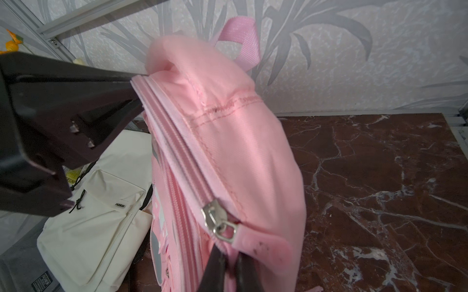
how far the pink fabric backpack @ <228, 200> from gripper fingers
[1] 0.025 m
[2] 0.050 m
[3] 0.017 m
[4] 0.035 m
[4] 0.035 m
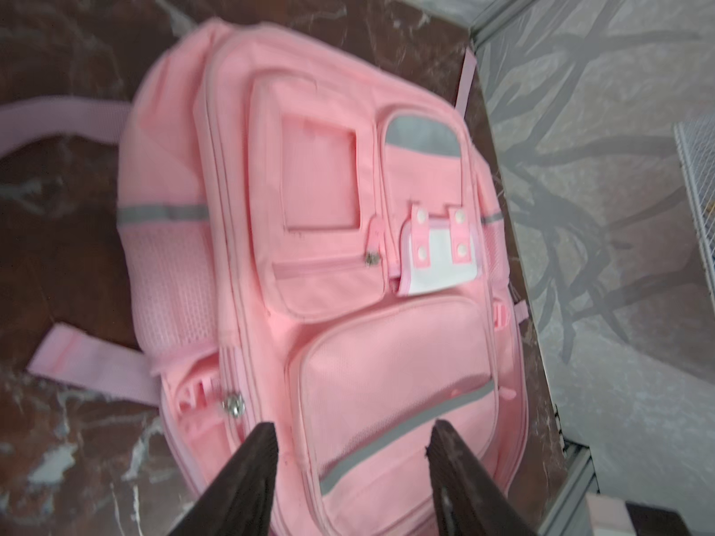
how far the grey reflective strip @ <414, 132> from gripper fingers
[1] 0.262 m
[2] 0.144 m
[1] 0.262 m
